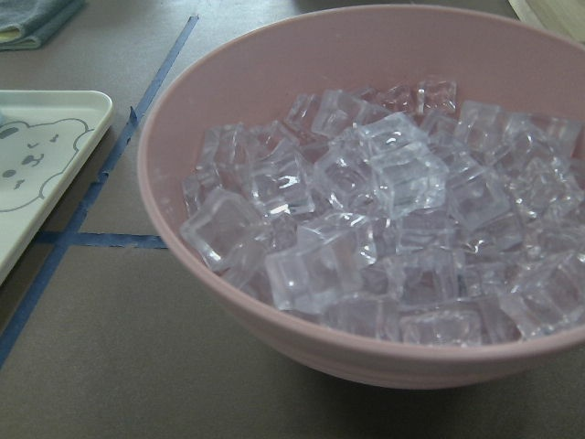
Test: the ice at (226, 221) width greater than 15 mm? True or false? True.
